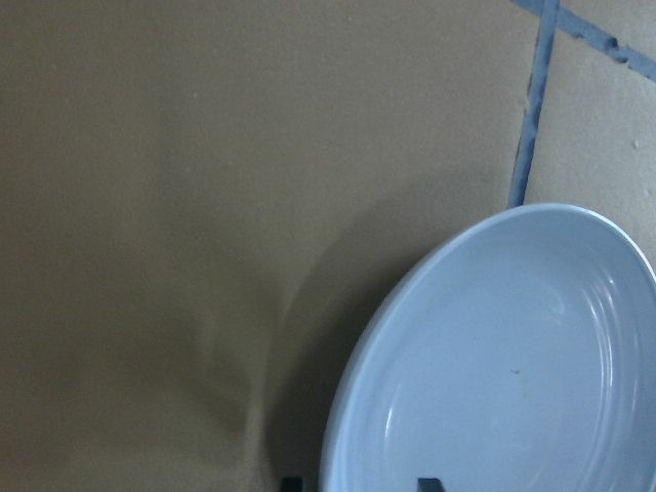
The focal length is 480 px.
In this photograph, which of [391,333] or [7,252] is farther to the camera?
[391,333]

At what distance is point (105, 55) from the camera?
138 millimetres

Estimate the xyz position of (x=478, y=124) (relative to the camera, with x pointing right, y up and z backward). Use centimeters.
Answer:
(6.4, 5.3, -20.4)

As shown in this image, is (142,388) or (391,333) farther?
(391,333)

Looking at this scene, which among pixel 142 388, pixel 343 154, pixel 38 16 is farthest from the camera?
pixel 343 154

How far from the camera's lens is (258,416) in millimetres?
171

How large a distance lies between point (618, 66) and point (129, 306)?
255mm

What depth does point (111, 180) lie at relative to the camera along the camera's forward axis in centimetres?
14.2

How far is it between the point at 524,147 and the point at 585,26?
0.070 meters

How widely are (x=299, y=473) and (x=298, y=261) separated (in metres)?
0.080

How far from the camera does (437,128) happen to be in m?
0.194

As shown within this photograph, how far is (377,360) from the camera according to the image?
0.182 m

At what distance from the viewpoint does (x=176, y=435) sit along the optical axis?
0.158m

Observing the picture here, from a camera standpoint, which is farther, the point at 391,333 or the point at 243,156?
the point at 391,333

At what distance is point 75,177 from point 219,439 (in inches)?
3.83

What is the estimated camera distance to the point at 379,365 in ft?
0.603

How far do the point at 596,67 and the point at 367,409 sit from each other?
0.648 ft

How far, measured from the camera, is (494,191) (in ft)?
0.694

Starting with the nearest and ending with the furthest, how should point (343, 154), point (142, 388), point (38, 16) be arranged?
point (38, 16), point (142, 388), point (343, 154)

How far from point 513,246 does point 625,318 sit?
92 mm

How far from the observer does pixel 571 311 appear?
23.5 centimetres

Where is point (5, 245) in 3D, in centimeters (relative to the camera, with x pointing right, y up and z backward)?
(-8.9, 0.1, -13.2)

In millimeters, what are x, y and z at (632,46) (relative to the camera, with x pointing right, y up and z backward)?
(157, 105, -245)
